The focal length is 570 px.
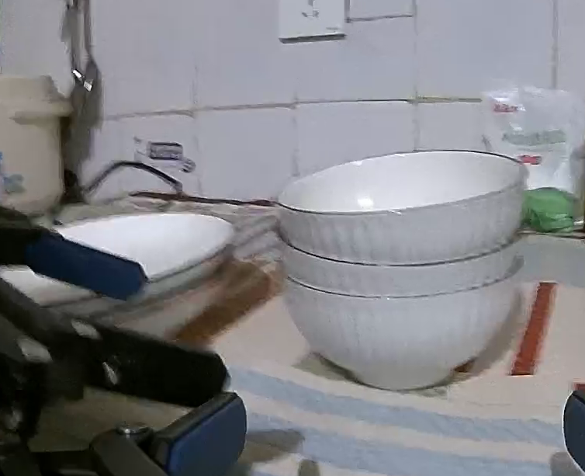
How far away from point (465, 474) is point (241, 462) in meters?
0.091

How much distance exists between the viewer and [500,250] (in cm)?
23.4

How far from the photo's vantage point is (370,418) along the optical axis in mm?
247

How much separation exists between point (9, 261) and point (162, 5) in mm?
621

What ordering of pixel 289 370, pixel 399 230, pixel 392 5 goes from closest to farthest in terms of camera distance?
1. pixel 399 230
2. pixel 289 370
3. pixel 392 5

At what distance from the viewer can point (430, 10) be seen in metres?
0.580

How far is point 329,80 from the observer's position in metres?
0.658

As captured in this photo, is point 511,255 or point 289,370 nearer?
point 511,255

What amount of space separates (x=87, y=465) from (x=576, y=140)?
540 millimetres

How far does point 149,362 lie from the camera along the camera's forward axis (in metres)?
0.155

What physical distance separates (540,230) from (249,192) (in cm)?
37.4

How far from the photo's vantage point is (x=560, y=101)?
0.526 m

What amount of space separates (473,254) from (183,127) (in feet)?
2.018

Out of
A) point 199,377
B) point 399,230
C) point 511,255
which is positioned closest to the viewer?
point 199,377

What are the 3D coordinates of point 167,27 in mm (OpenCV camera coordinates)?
(-181, -288, 754)

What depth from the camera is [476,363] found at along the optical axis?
0.938 feet

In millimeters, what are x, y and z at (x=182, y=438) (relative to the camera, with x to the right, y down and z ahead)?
(-22, 38, 107)

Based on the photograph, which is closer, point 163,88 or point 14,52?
point 163,88

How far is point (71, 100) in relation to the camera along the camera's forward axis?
84.2cm

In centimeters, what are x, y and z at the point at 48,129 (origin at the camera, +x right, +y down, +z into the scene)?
(-36.3, -15.9, 78.8)

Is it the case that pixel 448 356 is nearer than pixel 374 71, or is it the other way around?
pixel 448 356

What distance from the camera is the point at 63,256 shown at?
245mm

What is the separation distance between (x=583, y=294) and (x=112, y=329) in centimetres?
33.2
